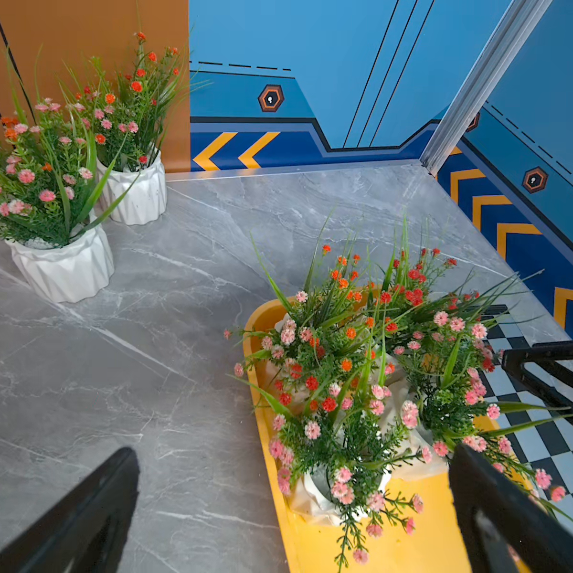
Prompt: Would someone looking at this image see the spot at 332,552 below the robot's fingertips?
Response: Yes

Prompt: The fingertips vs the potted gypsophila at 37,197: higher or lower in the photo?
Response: Lower

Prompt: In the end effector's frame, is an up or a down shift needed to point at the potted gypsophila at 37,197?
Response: up

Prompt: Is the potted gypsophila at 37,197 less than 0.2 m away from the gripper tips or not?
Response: No

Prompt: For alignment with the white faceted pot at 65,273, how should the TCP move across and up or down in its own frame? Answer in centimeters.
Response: left by 24.3, then down by 5.8

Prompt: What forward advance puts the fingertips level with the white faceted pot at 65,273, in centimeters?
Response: 24.4

